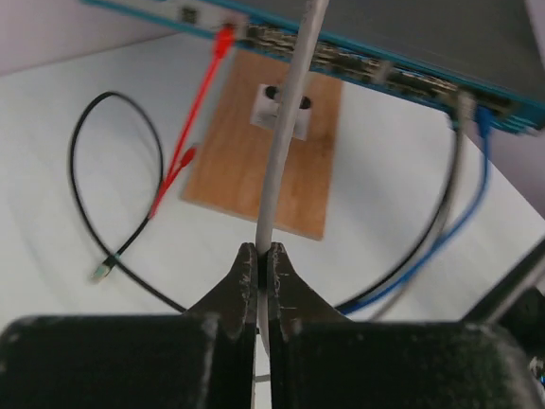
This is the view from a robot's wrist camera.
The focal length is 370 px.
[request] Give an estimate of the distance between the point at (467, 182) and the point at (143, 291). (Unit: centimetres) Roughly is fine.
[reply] I get 62 centimetres.
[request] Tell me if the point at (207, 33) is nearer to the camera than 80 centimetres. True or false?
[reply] true
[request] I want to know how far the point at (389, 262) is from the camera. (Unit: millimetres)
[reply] It's about 590 millimetres away.
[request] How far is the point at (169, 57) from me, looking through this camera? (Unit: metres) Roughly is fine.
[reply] The camera is 0.67 metres from the point at (169, 57).
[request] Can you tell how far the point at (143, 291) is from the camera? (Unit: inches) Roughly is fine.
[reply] The camera is 19 inches from the point at (143, 291).
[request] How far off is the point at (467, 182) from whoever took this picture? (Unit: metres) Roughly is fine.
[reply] Close to 0.72 metres.
